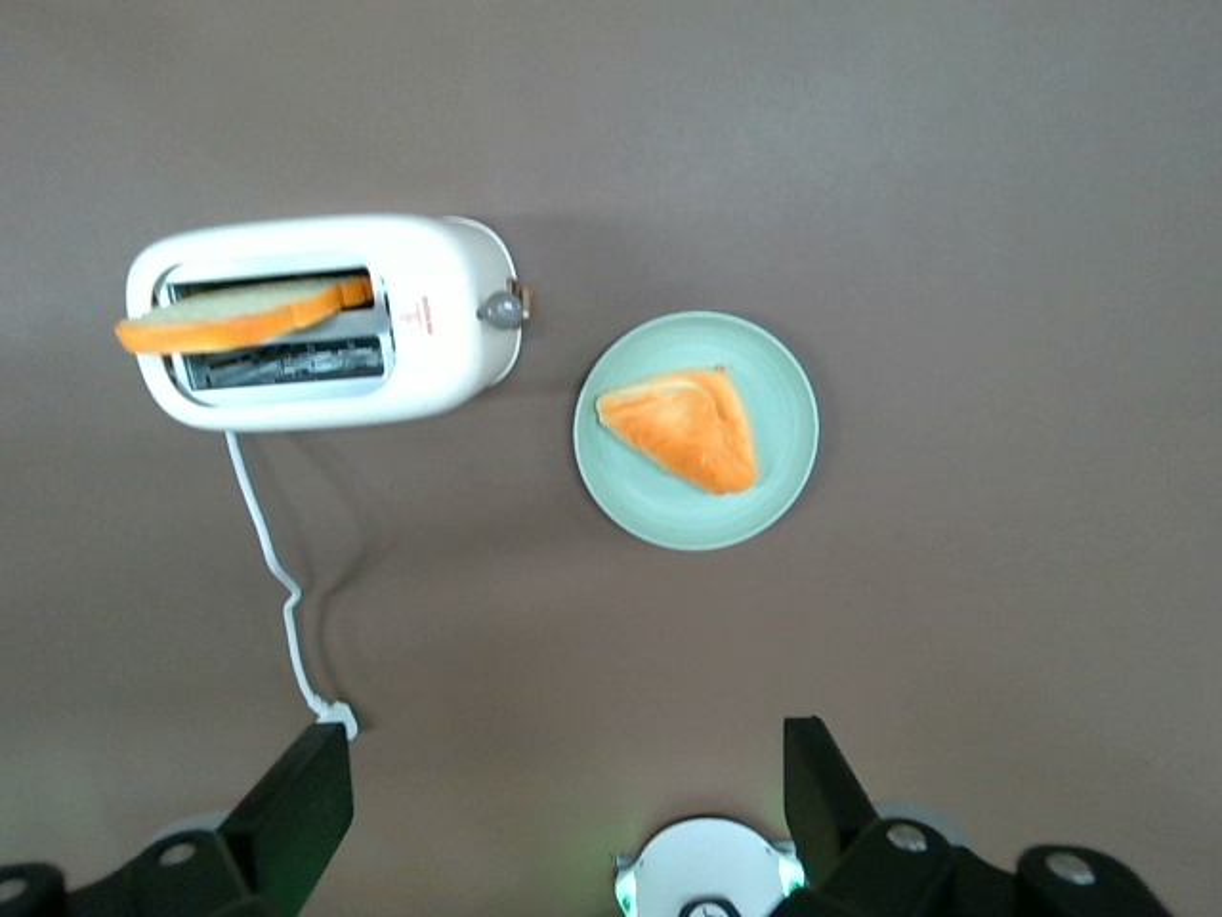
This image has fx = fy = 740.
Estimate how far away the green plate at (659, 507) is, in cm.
61.0
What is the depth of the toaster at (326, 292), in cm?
45.0
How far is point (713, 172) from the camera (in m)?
0.57
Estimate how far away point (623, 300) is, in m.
0.60
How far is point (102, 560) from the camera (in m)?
0.67
